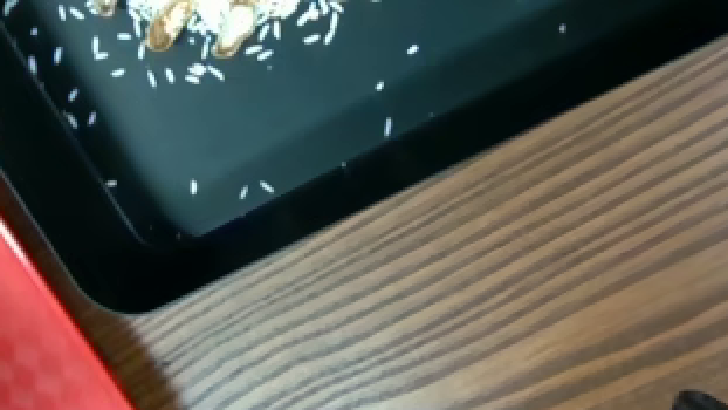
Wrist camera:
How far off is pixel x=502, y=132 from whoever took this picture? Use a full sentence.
Along the camera's viewing axis, pixel x=502, y=132 is 26.5 cm out.
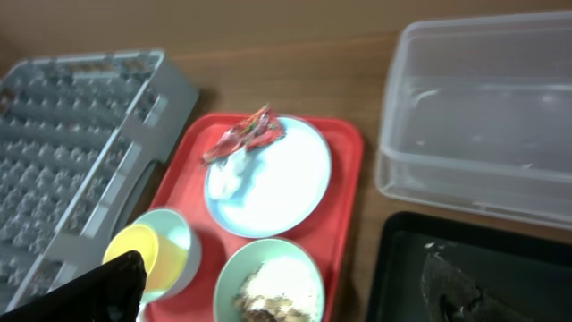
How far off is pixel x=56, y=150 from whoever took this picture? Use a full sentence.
Along the camera's viewing axis, pixel x=56, y=150 is 58.9 cm out.
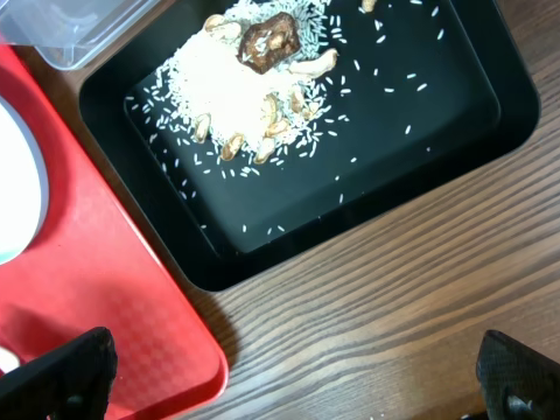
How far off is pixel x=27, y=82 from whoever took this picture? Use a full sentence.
Along the camera's viewing axis, pixel x=27, y=82 is 32.7 cm out.
